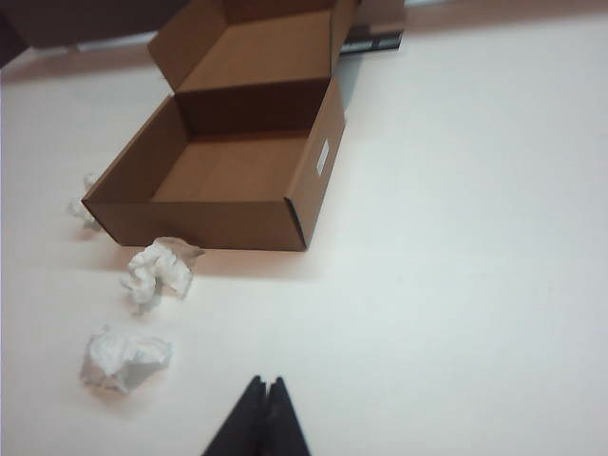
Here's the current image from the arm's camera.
- the box near (226, 168) lateral side vs the fingertips: left
- the box near (226, 168) approach depth from the jaw tips: 38 centimetres
